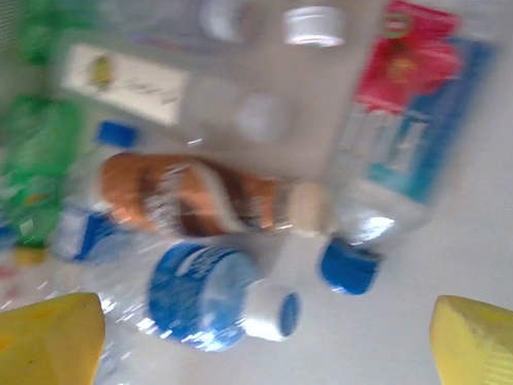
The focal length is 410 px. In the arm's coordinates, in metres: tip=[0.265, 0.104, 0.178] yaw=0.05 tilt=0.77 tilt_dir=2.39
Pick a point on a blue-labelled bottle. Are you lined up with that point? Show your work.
Blue-labelled bottle: pixel (212, 296)
Where the gripper would land if it went straight down: (424, 244)
Error right in the picture ≈ -0.107 m
Error up in the picture ≈ -0.032 m
Picture right, in the arm's axes = (cos(yaw), sin(yaw)) = (cos(0.05), sin(0.05)) = (0.999, 0.050)
Picture up, in the arm's axes = (-sin(yaw), cos(yaw)) = (-0.050, 0.999)
Move = error right × picture right + error up × picture up = -0.107 × (0.999, 0.050) + (-0.032) × (-0.050, 0.999) = (-0.105, -0.037) m
Goal = tip + move = (0.265, 0.104) + (-0.105, -0.037) = (0.160, 0.067) m
Distance to move = √((-0.105)² + (-0.037)²) = 0.111 m
Lined up (within 0.02 m)? 0.111 ≥ 0.02, so no
